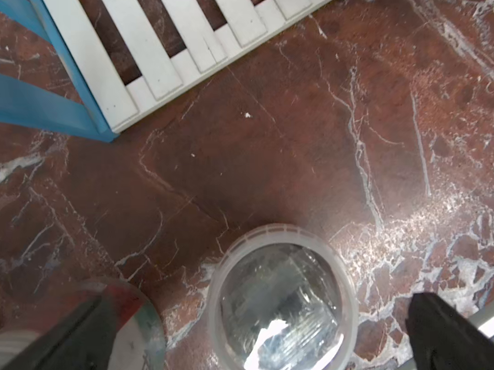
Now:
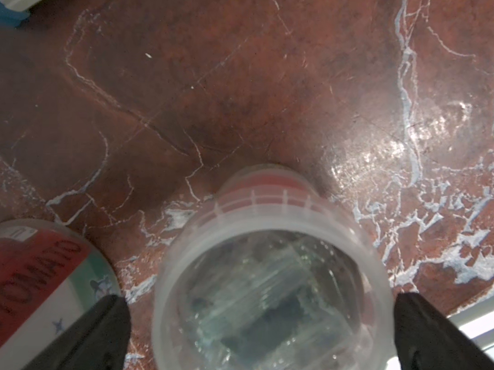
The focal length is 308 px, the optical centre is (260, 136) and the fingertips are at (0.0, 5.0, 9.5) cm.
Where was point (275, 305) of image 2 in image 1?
[284, 299]
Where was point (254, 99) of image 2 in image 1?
[262, 179]
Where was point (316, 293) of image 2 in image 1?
[309, 290]
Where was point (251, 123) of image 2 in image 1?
[261, 196]
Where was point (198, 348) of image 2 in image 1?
[236, 338]
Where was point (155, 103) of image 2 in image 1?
[196, 186]
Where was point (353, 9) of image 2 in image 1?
[321, 120]
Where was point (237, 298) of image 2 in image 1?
[259, 295]
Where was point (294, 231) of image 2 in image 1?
[292, 245]
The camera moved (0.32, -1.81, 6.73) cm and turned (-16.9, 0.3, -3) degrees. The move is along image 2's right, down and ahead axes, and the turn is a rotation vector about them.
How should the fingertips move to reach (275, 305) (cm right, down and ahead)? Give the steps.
Match in image 1: (284, 299)
Lens distortion: small
With the camera's turn undone = (284, 299) rotated by (16.9, -0.3, 3) degrees = (275, 197)
Parallax in y = 197 − 305 = -108 px
Pixels from centre = 197 − 136 = 61 px
Depth = (focal length × move down − pixels from centre × move ahead) ÷ parallax = (308 × (-1.81) − 61 × 6.73) ÷ (-108) = (-557.48 − 410.53) ÷ (-108) = -968.01 ÷ (-108) = 9.0 cm
Right of the camera ≈ 0.4 cm
Down from the camera ≈ 4.6 cm
From the fingertips = (right, down, depth) − fingertips = (0.4, 4.6, 9.0) − (0.0, 5.0, 9.5) = (0.4, -0.4, -0.5) cm
Between the fingers? yes
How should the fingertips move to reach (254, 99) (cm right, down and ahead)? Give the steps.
Match in image 1: (262, 179)
Lens distortion: small, but non-square pixels can throw off triangulation
Depth ≈ 13.7 cm
Right of the camera = (x − centre x) × depth ÷ focal length = (254 − 260) × 13.7 ÷ 308 = -0.3 cm
Down from the camera = (y − centre y) × depth ÷ focal length = (99 − 136) × 13.7 ÷ 308 = -1.6 cm
From the fingertips = (right, down, depth) − fingertips = (-0.3, -1.6, 13.7) − (0.0, 5.0, 9.5) = (-0.3, -6.6, 4.2) cm
Between the fingers? no
